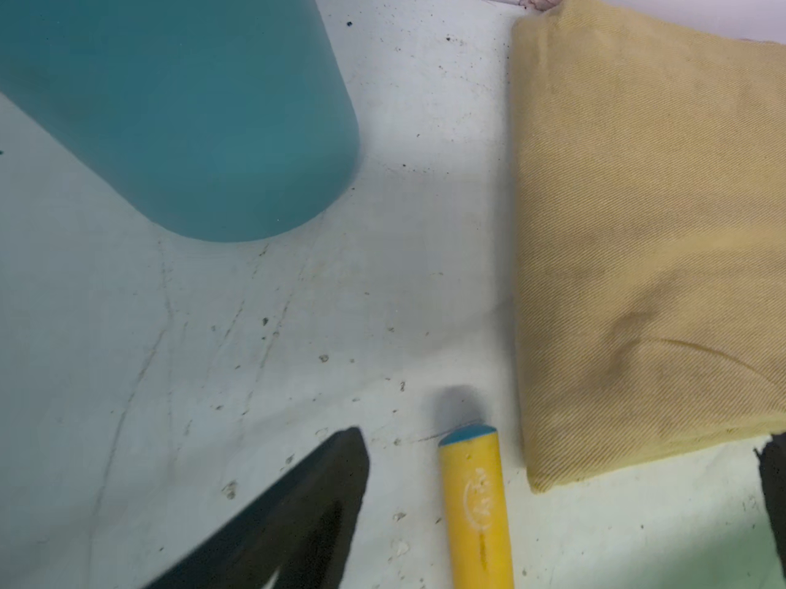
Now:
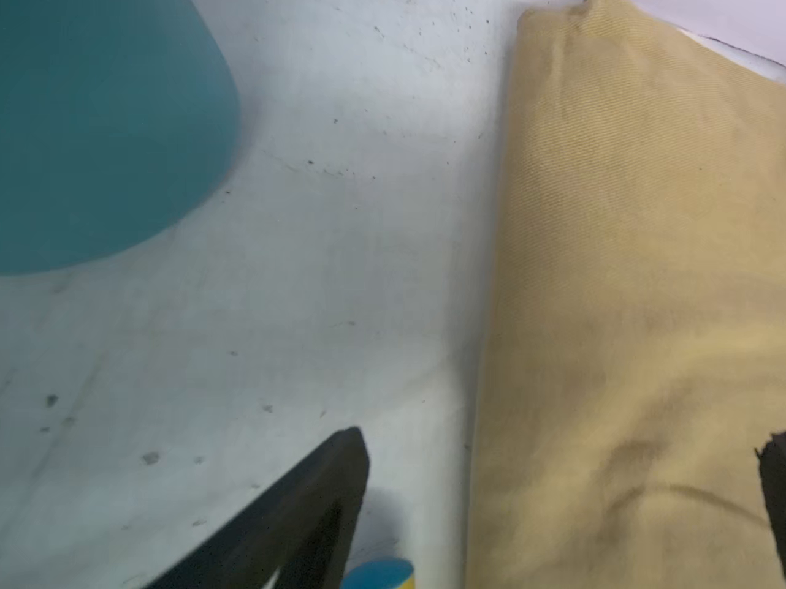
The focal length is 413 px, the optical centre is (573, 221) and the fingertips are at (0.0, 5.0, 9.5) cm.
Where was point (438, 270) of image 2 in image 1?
[497, 235]
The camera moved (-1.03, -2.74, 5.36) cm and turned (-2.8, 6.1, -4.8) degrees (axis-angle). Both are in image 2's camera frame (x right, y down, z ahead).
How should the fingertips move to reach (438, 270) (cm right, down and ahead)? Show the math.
In image 1: (497, 235)
Lens distortion: small
With the camera's turn undone = (497, 235) rotated by (2.8, -6.1, 4.8) degrees = (450, 206)
Parallax in y = 206 - 270 = -64 px
Pixels from centre = 206 - 221 = -15 px
Depth = (focal length * move down - pixels from centre * move ahead) / parallax = (413 * (-2.74) - (-15) * 5.36) / (-64) = (-1131.62 - (-80.4)) / (-64) = -1051.22 / (-64) = 16.4 cm
Right of the camera: about -5.4 cm
Down from the camera: about 1.8 cm
From the fingertips = (right, down, depth) - fingertips = (-5.4, 1.8, 16.4) - (0.0, 5.0, 9.5) = (-5.4, -3.2, 6.9) cm
Would closing now pinch that exact spot? no
